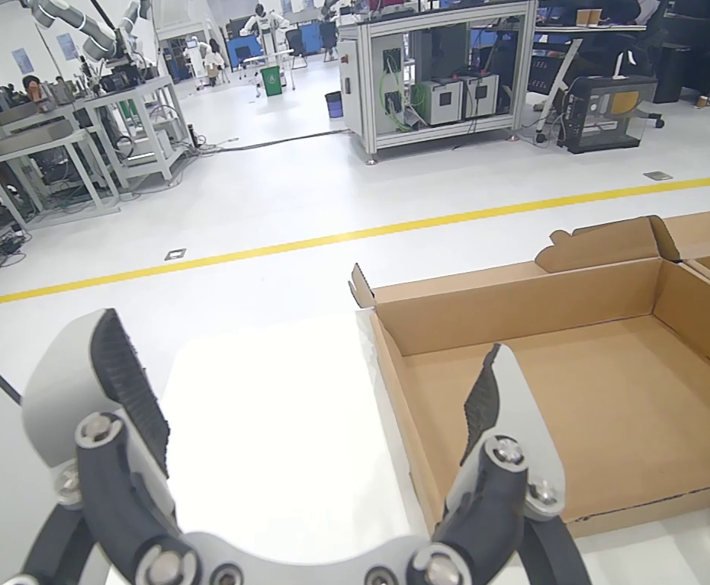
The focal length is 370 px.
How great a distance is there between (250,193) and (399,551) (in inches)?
118.41

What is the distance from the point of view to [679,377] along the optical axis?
1.178ft

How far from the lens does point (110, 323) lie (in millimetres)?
98

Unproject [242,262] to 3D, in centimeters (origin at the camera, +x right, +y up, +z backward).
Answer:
(-63.3, 17.3, -201.8)

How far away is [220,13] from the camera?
588.9 cm

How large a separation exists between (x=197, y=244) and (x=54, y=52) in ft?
10.797

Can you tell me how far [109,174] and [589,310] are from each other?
3797 mm

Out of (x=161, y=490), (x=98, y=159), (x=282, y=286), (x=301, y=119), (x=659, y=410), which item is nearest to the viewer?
(x=161, y=490)

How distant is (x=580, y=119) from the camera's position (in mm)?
2712

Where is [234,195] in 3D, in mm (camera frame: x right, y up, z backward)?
(-949, 772, -2856)

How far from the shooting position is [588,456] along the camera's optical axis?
0.300m

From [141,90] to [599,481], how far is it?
378.4 centimetres

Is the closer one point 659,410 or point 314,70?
point 659,410

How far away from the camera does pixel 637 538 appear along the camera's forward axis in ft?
0.802

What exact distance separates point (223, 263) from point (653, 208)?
2313 millimetres

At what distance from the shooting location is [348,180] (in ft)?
9.178

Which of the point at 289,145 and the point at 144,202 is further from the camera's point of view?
the point at 289,145

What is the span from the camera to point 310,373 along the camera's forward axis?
0.402m

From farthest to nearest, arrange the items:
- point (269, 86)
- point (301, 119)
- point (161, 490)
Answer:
point (269, 86)
point (301, 119)
point (161, 490)

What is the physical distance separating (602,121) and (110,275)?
345.1 cm

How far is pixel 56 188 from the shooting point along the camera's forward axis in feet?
10.993

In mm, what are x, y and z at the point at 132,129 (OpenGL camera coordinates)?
(-2239, 1666, -3513)

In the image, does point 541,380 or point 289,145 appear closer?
point 541,380
